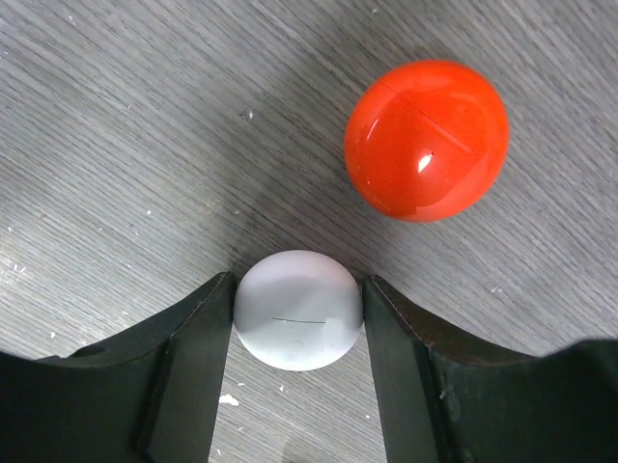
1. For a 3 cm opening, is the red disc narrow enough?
No
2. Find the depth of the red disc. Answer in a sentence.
Its depth is about 11.0 cm.
